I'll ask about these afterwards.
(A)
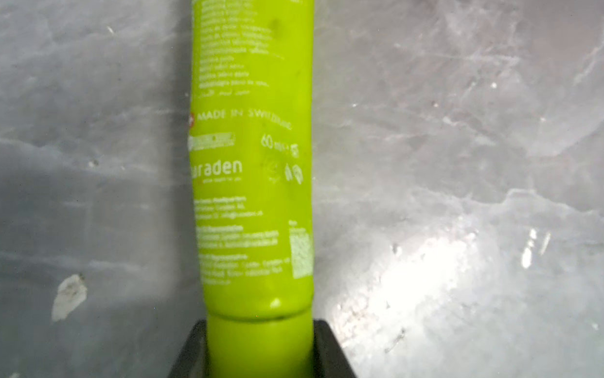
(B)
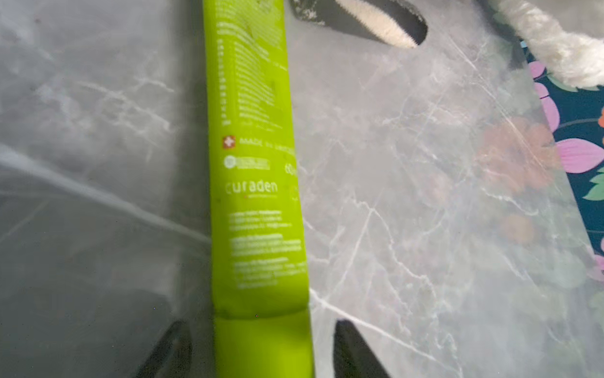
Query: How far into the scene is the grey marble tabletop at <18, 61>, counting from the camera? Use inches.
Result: 3.2 in.
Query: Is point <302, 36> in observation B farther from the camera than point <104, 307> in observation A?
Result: Yes.
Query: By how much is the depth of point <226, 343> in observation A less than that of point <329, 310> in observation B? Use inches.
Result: 2.1 in.
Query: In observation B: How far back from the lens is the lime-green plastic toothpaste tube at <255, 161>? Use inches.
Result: 3.8 in.
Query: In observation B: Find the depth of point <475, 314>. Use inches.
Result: 8.0 in.
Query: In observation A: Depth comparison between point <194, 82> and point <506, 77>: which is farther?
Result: Point <506, 77>.
